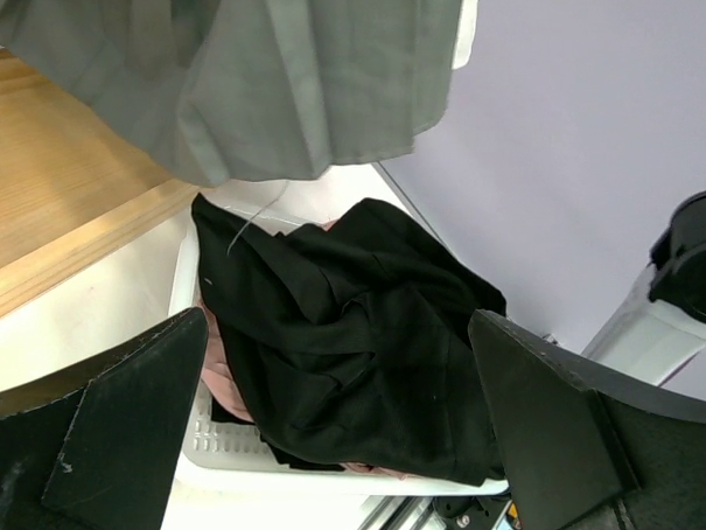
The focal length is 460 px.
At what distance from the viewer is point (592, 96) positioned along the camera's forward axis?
2.082 feet

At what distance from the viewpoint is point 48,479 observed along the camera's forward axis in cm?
6.9

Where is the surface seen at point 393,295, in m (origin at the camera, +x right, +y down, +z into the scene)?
(0.042, 0.032, 0.467)

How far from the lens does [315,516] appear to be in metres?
0.43

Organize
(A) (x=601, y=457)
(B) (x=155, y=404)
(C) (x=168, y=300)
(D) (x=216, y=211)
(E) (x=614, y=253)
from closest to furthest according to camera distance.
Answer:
1. (A) (x=601, y=457)
2. (B) (x=155, y=404)
3. (D) (x=216, y=211)
4. (C) (x=168, y=300)
5. (E) (x=614, y=253)

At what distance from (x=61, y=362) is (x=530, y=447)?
1.363ft

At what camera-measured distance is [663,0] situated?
0.56 m

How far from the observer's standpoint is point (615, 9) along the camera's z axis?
23.09 inches

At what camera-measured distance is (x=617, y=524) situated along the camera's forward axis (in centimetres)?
7.5

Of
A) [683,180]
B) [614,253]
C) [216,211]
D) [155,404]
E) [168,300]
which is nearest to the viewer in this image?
[155,404]

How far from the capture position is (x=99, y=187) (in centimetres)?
49.8

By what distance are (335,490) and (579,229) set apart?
555 millimetres

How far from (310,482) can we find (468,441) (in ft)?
0.43

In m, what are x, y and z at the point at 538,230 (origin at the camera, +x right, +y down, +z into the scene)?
(0.303, -0.056, 0.744)

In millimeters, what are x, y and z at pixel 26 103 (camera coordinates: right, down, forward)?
(-371, -184, 506)

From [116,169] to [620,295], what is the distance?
28.61 inches

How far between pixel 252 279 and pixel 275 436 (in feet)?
0.43

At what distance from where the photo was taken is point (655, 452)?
0.06m

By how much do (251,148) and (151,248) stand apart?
0.23 metres

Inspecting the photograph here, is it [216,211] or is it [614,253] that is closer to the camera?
[216,211]

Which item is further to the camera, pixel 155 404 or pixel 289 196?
pixel 289 196

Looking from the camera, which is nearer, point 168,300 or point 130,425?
point 130,425

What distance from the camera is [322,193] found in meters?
0.69
